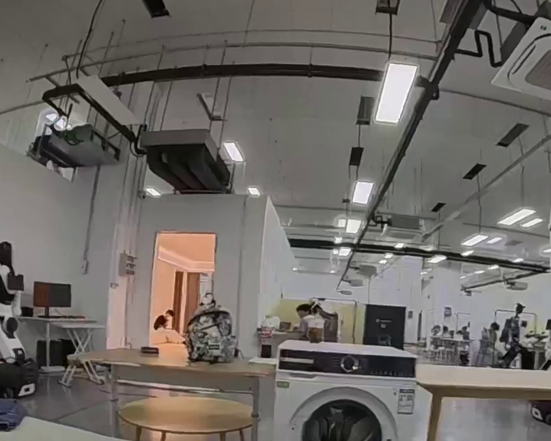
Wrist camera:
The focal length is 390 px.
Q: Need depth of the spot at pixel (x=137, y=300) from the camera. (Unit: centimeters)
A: 662.5 cm
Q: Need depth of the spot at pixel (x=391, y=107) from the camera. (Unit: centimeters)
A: 431.8 cm
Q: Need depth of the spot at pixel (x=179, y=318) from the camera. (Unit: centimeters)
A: 685.5 cm
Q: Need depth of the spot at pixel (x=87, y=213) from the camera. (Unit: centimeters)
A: 639.9 cm
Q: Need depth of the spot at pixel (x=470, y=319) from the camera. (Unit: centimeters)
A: 715.3 cm
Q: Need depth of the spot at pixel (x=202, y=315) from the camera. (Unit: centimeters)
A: 185.8 cm
